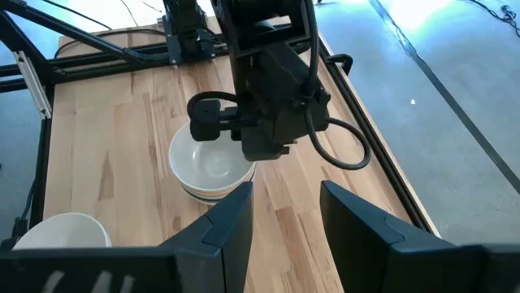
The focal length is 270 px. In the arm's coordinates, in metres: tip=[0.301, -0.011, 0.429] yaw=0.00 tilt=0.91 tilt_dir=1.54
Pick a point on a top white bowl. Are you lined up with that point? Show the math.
Top white bowl: at (210, 165)
Where the gripper would land if lowered vertically: (261, 281)
Offset right in the image ≈ -0.108 m
Offset up in the image ≈ 0.201 m
Image right, in the arm's axes = (cos(yaw), sin(yaw)) = (cos(0.00), sin(0.00)) = (1.000, 0.000)
Image up, in the arm's axes = (-sin(yaw), cos(yaw)) = (0.000, 1.000)
Move = offset right × image right + offset up × image up = -0.108 × (1.000, 0.000) + 0.201 × (0.000, 1.000) = (-0.108, 0.201) m
Goal = tip + move = (0.301, -0.011) + (-0.108, 0.201) = (0.193, 0.190) m
Distance to move = √((-0.108)² + 0.201²) = 0.228 m
Lined up (within 0.02 m)? 0.228 ≥ 0.02, so no
